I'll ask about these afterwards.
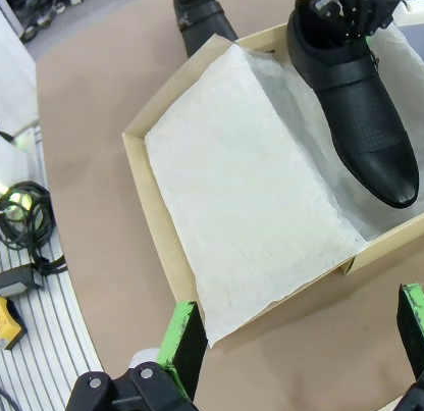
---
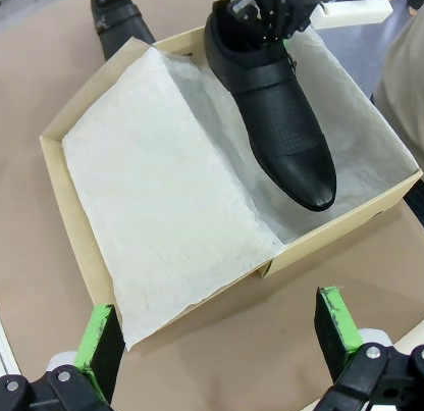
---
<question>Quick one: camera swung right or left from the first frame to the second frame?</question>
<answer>right</answer>
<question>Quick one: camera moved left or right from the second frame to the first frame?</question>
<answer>left</answer>
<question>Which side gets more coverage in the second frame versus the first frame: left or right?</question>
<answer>right</answer>
